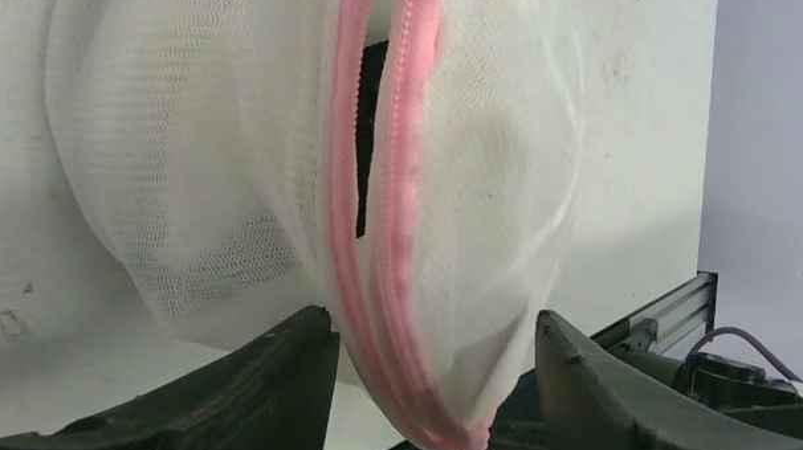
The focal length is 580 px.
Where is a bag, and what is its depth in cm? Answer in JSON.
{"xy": [210, 19], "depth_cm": 13.2}
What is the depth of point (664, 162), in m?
0.56
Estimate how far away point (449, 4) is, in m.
0.11
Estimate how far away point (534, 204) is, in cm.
14.6
